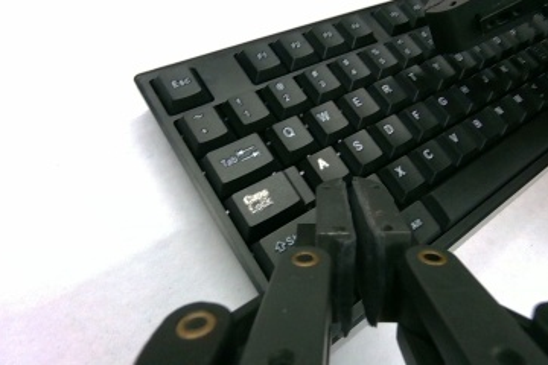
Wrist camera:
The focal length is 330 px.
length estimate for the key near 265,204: 0.025 metres
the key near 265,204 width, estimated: 0.017 metres
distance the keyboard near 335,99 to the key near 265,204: 0.063 metres
